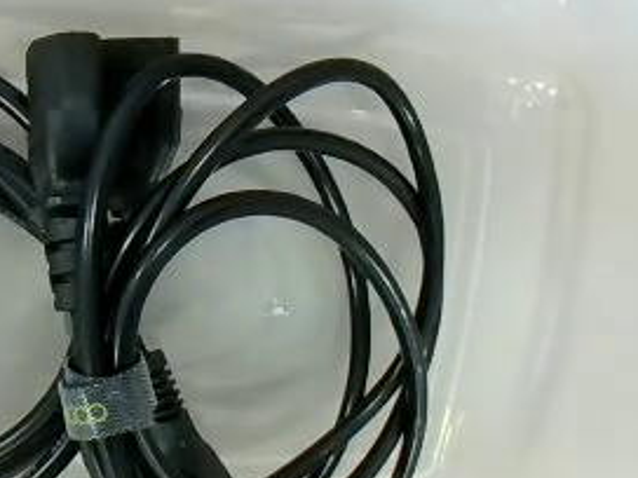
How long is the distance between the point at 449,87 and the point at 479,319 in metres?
0.076

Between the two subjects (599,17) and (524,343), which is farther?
(524,343)

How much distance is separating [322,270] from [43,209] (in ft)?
0.331

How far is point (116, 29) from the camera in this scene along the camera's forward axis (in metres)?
0.217

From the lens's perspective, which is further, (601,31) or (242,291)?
(242,291)

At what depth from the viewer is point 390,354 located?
0.266 meters

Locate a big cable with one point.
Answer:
(80, 322)

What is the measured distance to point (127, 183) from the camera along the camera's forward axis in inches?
7.28

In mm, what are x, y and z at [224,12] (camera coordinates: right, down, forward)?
(-24, -61, 222)

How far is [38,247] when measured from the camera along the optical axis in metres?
0.228

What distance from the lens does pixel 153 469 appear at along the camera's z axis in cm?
18.2

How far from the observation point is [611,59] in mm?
223

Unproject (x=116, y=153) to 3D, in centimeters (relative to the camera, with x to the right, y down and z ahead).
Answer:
(-4.3, -1.9, 18.0)

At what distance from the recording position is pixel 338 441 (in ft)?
0.772

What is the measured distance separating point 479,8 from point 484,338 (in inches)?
4.36

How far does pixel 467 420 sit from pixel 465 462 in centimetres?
1.5

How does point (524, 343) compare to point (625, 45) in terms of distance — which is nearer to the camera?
point (625, 45)

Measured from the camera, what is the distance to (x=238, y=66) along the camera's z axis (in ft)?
0.692
